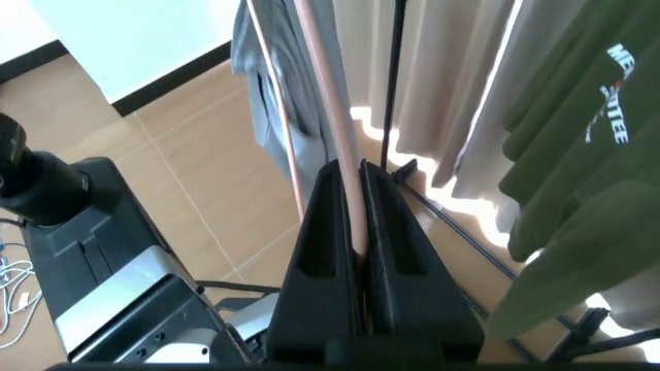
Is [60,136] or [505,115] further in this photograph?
[60,136]

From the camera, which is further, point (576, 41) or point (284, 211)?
point (284, 211)

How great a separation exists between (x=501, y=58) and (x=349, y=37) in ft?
1.812

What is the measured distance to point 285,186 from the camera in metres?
1.516

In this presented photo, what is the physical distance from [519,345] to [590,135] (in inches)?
29.16

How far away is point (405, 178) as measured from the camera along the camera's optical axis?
1348mm

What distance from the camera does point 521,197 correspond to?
0.756m

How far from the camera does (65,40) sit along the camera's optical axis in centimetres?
158.0

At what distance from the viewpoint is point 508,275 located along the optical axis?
1100 millimetres

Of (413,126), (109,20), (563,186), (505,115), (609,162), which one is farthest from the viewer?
(109,20)

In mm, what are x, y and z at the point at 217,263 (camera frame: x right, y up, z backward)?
(-455, -306, -1360)

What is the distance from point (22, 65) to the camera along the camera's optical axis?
212.4 centimetres

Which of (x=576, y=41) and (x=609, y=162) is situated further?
(x=576, y=41)

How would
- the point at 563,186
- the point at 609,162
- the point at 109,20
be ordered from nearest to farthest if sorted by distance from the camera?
the point at 609,162 < the point at 563,186 < the point at 109,20

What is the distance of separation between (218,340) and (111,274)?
0.568 feet

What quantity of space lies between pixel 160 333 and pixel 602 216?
1.810 ft

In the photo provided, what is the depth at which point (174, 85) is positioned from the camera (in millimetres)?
2047

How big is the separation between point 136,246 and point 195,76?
74.12 inches

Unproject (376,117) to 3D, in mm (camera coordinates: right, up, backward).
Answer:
(193, 285, -1386)

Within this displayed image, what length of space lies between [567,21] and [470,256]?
0.762 meters

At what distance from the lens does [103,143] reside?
1819 mm

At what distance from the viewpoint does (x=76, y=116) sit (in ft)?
6.376

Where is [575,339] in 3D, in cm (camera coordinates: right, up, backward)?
(70.4, -43.6, -96.1)
